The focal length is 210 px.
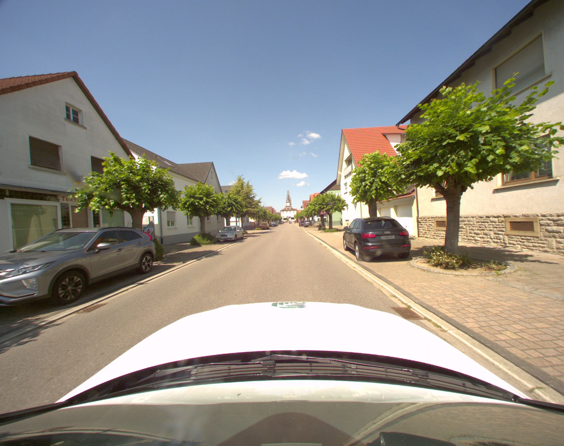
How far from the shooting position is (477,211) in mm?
8868

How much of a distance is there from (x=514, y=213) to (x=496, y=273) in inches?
161

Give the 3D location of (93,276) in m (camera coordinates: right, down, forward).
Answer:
(-4.80, 1.36, 5.27)

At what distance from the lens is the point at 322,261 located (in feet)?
26.9

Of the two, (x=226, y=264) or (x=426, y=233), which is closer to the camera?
(x=226, y=264)

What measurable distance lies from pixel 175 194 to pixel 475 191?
43.1 feet

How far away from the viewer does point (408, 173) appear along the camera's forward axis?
21.8 feet

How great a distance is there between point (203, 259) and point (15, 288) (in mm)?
6308

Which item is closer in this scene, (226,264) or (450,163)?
(450,163)

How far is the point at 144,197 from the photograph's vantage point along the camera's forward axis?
27.7 feet

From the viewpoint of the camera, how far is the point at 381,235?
7.24m

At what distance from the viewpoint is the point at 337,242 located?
46.2 feet

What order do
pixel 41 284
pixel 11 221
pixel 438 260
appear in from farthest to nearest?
pixel 11 221
pixel 438 260
pixel 41 284

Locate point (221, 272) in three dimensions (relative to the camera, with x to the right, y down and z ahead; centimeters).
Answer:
(-206, 162, 679)

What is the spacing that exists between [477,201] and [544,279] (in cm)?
546

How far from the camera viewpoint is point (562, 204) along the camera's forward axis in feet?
20.0

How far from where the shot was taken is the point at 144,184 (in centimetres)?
861

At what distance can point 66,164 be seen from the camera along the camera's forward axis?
32.0 feet

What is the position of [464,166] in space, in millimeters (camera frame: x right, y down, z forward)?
(3975, -1214, 4691)

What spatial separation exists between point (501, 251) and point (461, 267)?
8.47 ft

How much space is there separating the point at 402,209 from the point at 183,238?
18953mm

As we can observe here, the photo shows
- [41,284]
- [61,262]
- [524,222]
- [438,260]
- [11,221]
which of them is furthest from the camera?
[11,221]

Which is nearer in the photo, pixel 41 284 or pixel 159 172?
pixel 41 284
